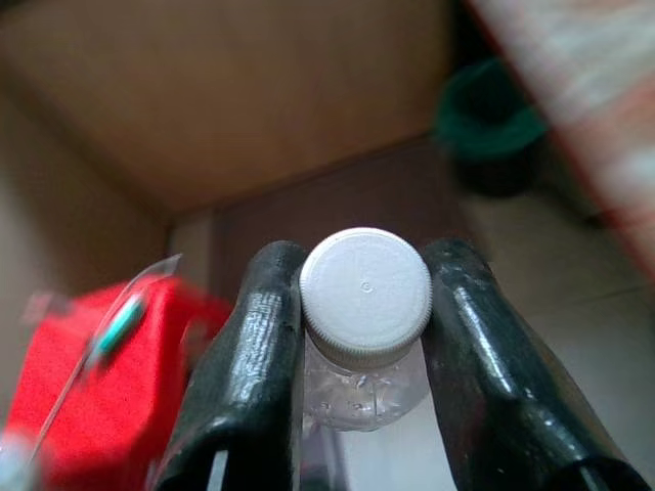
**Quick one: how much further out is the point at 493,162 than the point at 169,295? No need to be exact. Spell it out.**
Twenty-four centimetres

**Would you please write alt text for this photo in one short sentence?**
Two dark gripper fingers hold a clear bottle with a white cap, with a red object blurred to the left.

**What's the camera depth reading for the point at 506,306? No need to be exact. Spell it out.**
Seven centimetres

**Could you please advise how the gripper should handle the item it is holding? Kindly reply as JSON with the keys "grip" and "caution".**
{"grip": "Hold it gently but steadily from both sides, just below the cap.", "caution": "Avoid squeezing hard, as the clear body may be thin plastic that could dent."}

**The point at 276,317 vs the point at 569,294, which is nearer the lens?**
The point at 276,317

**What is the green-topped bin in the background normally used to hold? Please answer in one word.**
Trash

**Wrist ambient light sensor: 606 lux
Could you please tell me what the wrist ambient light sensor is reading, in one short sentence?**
The wrist ambient light sensor is reading 606 lux.

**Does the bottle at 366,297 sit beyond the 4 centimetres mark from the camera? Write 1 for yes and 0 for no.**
1

